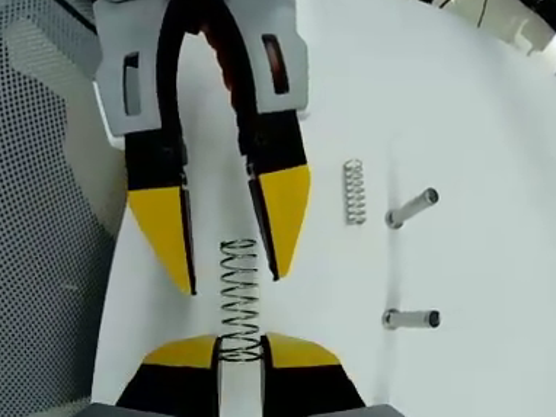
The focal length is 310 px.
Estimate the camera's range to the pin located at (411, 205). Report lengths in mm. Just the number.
214

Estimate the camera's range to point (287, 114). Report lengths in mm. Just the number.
115

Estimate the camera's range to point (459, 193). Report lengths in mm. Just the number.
270

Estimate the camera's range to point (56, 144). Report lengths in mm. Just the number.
177

